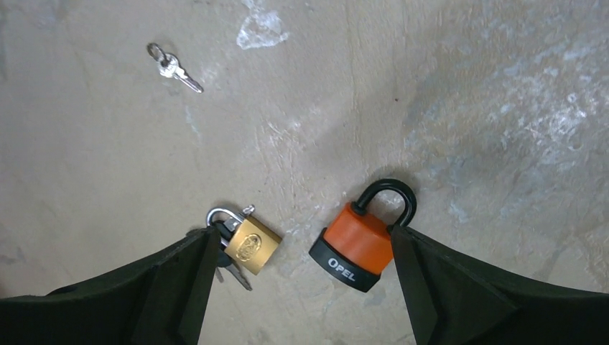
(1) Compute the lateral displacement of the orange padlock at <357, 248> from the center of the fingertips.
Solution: Right: 3.0 cm.
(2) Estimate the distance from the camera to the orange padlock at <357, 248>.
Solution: 18.7 cm.
